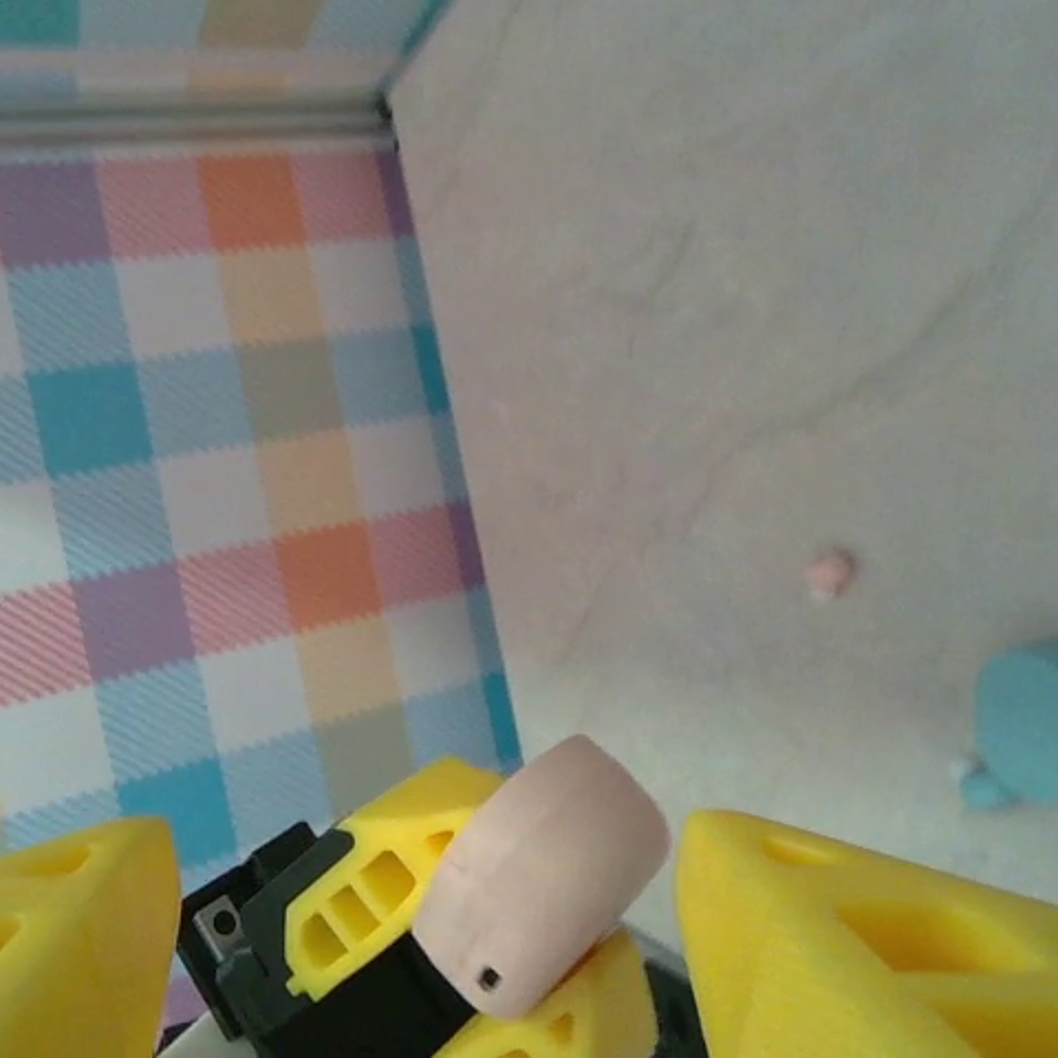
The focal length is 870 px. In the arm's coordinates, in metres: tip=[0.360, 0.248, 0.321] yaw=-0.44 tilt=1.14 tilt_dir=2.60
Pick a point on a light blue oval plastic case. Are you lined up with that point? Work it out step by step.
Light blue oval plastic case: at (1048, 695)
Going straight down, the gripper lands: right of the image
Offset right in the image ≈ -0.083 m
Offset up in the image ≈ -0.104 m
Image right, in the arm's axes = (cos(yaw), sin(yaw)) = (cos(-0.44), sin(-0.44)) = (0.905, -0.426)
Image up, in the arm's axes = (-sin(yaw), cos(yaw)) = (0.426, 0.905)
Move = offset right × image right + offset up × image up = -0.083 × (0.905, -0.426) + (-0.104) × (0.426, 0.905) = (-0.119, -0.059) m
Target = tip + move = (0.360, 0.248) + (-0.119, -0.059) = (0.241, 0.189) m
Length of the move = √((-0.119)² + (-0.059)²) = 0.133 m
Lined up (within 0.02 m)? 0.133 ≥ 0.02, so no
